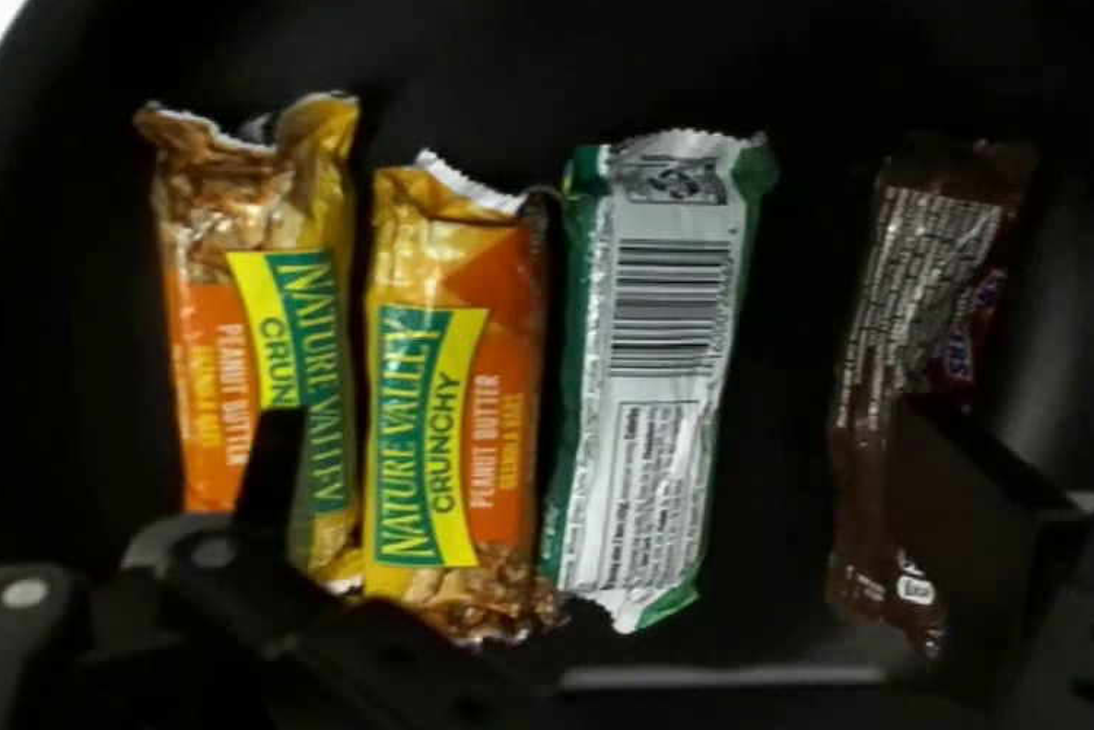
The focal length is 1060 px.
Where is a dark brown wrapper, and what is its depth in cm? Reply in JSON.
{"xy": [950, 186], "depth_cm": 22.8}
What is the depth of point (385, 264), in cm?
23.0
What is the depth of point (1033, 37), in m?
0.225
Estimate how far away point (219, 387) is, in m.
0.235
